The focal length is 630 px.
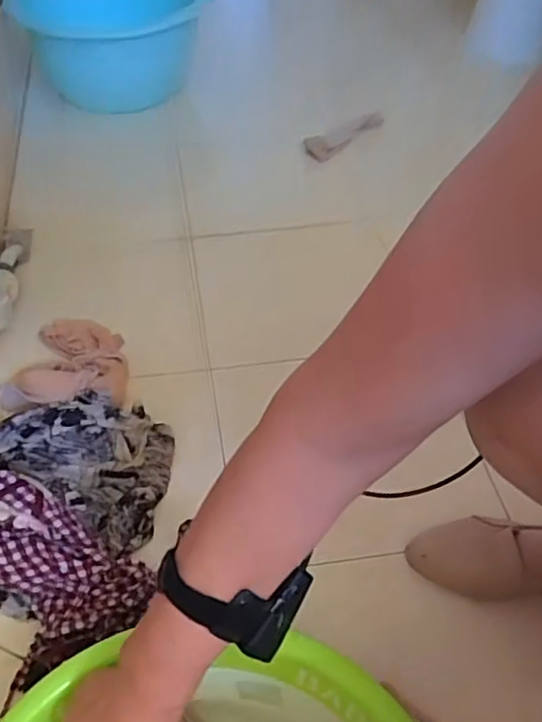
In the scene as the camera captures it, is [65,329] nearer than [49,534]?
No

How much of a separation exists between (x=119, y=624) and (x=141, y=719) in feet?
0.654

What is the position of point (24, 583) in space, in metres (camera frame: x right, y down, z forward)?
(-0.228, 0.205, 0.552)

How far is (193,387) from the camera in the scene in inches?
33.28

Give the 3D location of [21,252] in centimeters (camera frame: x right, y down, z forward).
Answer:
(-40.0, -16.9, 102.8)

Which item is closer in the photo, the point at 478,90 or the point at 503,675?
the point at 503,675

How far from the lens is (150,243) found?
107.9cm

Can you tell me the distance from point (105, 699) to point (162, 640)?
0.225ft

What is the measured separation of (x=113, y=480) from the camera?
0.673m

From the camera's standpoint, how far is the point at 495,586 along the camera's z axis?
60.9 cm

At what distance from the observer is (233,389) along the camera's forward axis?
2.804ft

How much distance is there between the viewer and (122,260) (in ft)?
3.530

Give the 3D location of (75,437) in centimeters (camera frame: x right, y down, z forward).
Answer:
(-21.4, 8.5, 67.7)

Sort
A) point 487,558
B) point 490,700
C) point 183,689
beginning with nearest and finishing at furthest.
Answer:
point 183,689, point 490,700, point 487,558

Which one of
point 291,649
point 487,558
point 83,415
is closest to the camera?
point 291,649

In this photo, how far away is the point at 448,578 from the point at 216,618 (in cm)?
33.5

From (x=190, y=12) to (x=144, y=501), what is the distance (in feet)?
3.362

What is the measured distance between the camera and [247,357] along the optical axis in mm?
854

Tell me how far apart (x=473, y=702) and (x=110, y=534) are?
14.98 inches

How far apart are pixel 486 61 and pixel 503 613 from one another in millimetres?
1235

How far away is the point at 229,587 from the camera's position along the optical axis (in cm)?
36.1

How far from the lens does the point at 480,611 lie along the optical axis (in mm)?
595
